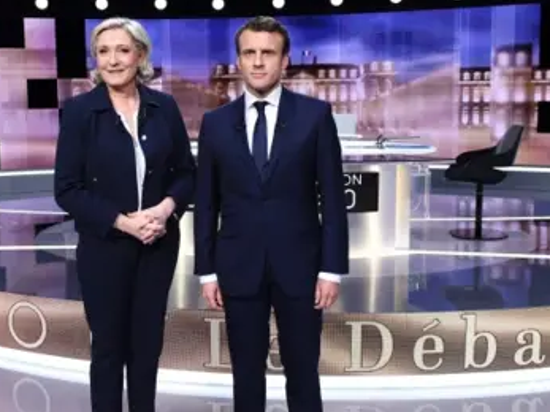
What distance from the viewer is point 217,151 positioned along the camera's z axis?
1949 mm

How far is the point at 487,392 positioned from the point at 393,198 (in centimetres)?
154

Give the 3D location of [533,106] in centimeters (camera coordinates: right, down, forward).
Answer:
(290, -112, 850)

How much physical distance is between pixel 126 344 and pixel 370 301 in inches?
54.9

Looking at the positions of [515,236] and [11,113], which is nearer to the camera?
[515,236]

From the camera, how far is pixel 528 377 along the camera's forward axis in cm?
303

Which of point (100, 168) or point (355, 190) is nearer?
point (100, 168)

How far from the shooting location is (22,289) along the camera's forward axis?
133 inches

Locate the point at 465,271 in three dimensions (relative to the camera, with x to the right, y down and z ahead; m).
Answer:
(0.98, 0.34, 3.88)

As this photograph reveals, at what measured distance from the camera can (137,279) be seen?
208 cm

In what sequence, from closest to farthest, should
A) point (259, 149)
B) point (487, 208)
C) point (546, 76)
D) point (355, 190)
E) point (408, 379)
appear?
point (259, 149), point (408, 379), point (355, 190), point (487, 208), point (546, 76)

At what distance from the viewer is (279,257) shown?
192 cm

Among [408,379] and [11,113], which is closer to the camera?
[408,379]

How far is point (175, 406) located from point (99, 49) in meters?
1.42

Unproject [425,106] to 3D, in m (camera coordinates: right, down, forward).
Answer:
(1.77, -1.17, 8.82)

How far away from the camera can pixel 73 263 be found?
3.99 meters

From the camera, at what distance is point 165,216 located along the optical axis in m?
2.01

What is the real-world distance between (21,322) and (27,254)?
3.85 ft

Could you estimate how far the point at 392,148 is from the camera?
4.62 m

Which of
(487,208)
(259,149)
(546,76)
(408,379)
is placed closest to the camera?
(259,149)

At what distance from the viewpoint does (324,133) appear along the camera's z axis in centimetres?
192

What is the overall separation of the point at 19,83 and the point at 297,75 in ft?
10.9

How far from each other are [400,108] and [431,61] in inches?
25.6
